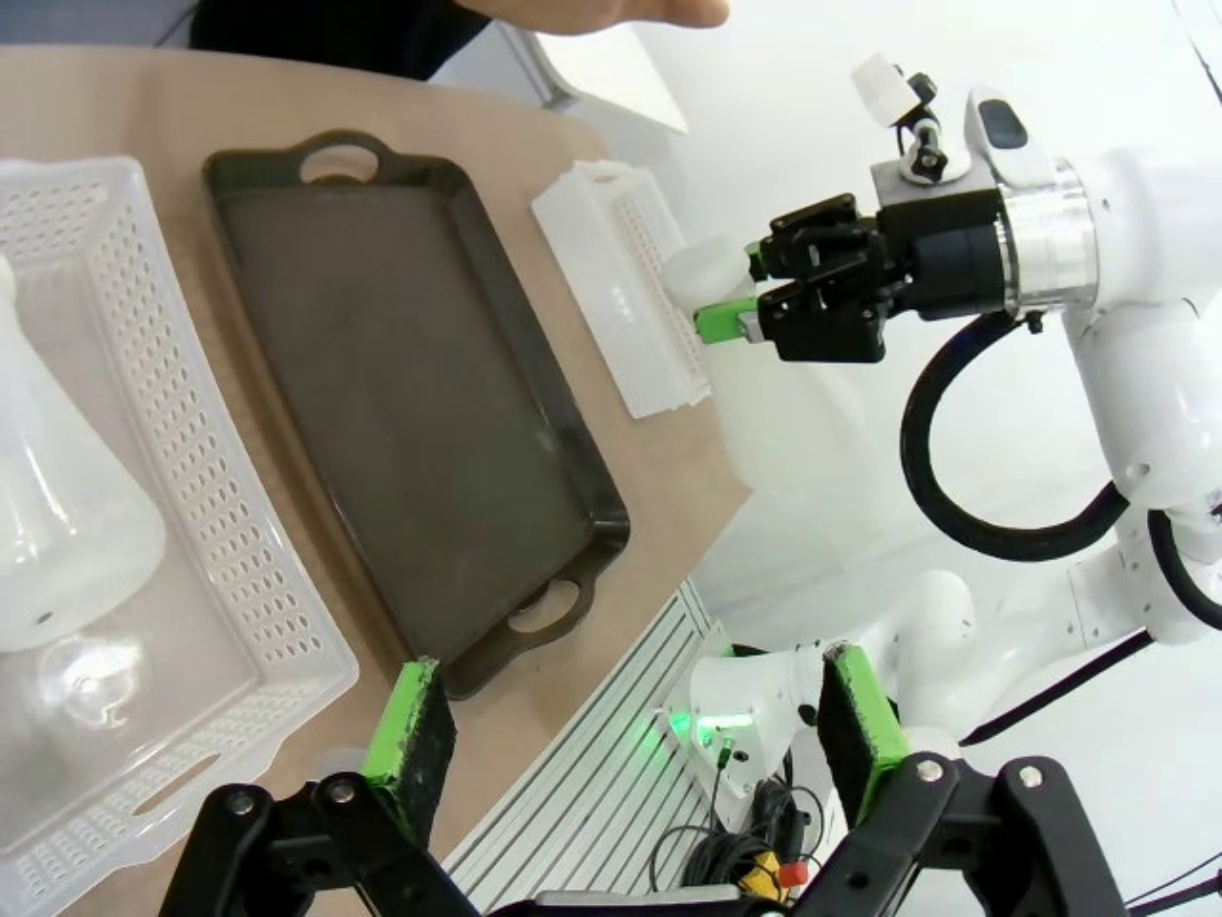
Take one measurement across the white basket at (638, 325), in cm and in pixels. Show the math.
True size ~ 28.7 cm
Opposite edges: (579, 163), (693, 402)
Size in the image = sqrt((693 - 579)**2 + (402 - 163)**2) = 265 px
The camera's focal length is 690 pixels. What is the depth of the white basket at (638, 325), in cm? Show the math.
Distance from the camera = focal length * true size / size in the image = 690 * 28.7 / 265 = 74.7 cm
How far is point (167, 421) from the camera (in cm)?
30.1
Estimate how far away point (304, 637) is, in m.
0.308
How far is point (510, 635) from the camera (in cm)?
47.9
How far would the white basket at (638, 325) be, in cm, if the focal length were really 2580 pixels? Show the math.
Distance from the camera = focal length * true size / size in the image = 2580 * 28.7 / 265 = 279.4 cm
